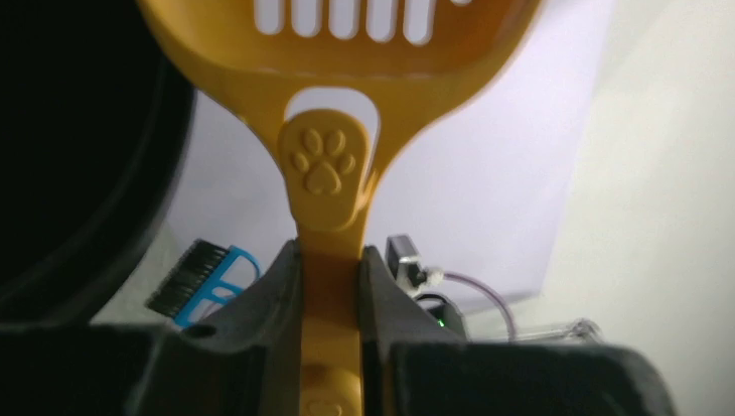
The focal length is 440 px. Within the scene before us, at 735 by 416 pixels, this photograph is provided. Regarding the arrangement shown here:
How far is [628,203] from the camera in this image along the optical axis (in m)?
1.088

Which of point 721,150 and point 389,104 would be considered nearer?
point 389,104

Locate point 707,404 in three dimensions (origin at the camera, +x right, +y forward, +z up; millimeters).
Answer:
(1260, 1648, -728)

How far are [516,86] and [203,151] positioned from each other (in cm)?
60.4

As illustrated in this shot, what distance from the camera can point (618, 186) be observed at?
1049 mm

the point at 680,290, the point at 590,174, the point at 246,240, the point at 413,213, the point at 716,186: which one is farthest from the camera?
the point at 680,290

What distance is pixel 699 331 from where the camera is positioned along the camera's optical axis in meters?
1.406

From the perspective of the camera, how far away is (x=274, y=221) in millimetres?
875

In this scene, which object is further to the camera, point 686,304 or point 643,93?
point 686,304

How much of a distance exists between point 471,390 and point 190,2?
10.9 centimetres

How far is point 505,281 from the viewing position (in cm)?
114.8

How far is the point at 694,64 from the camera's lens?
0.910 metres

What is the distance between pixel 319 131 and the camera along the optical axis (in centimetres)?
10.4

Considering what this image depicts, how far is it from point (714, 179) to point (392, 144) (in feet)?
4.267

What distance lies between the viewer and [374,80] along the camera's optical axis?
10.3 cm

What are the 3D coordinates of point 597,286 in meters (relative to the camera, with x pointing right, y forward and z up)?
(0.645, 1.237, -0.220)

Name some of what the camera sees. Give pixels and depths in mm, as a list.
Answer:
- orange scoop (332,146): 105 mm

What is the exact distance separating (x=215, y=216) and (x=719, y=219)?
1.269 m
